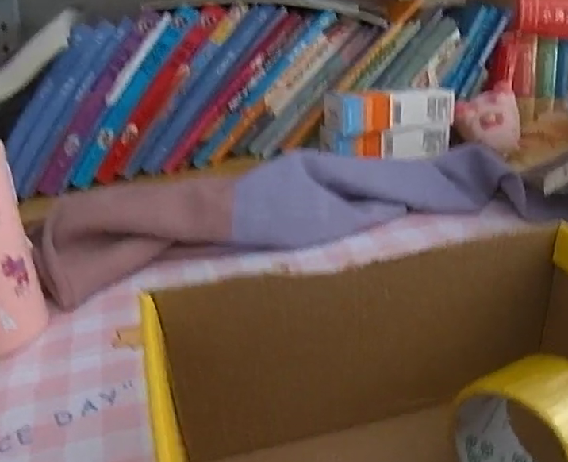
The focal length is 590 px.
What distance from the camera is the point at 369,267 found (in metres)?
0.300

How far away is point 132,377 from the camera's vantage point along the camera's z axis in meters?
0.409

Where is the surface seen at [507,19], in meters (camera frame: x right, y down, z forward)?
(0.283, -0.299, 0.730)

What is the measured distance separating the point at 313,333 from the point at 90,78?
18.36 inches

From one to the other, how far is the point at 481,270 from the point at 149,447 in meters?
0.225

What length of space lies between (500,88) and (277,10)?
0.941 feet

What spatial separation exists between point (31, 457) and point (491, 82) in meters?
0.666

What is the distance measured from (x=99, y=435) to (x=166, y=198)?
0.873ft

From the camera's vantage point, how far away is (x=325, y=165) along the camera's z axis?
613 millimetres

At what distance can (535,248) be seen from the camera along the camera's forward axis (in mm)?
319

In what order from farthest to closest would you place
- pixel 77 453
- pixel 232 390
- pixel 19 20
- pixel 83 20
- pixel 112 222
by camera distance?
1. pixel 19 20
2. pixel 83 20
3. pixel 112 222
4. pixel 77 453
5. pixel 232 390

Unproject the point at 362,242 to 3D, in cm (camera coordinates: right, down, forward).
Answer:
(7.6, 1.1, 57.8)

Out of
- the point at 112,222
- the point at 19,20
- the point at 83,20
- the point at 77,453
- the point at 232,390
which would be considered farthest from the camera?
the point at 19,20

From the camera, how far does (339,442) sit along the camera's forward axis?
330 millimetres

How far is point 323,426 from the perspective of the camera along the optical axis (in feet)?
1.094

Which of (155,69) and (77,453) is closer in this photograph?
(77,453)

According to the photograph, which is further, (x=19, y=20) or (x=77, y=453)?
(x=19, y=20)

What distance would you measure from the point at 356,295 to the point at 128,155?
448 mm

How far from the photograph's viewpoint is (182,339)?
288 millimetres

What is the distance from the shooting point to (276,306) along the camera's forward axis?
29.5cm

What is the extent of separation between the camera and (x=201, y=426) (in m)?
0.312

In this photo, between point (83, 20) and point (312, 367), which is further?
point (83, 20)

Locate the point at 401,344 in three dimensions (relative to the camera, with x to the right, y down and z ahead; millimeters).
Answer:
(65, 63, 321)
